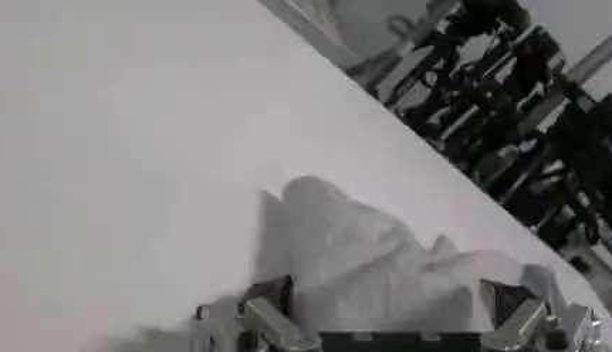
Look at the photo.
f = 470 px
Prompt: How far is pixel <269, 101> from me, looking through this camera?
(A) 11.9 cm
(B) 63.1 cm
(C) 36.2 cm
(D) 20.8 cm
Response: (C)

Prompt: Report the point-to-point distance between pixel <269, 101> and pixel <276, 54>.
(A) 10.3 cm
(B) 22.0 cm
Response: (A)

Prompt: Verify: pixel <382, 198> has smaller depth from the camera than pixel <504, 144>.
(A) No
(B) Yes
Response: (B)

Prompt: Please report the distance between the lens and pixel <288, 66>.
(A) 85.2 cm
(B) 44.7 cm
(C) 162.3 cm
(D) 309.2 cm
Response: (B)

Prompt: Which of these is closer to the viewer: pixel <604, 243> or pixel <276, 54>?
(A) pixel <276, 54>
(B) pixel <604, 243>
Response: (A)

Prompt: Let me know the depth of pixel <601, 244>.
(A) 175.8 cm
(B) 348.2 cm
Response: (A)

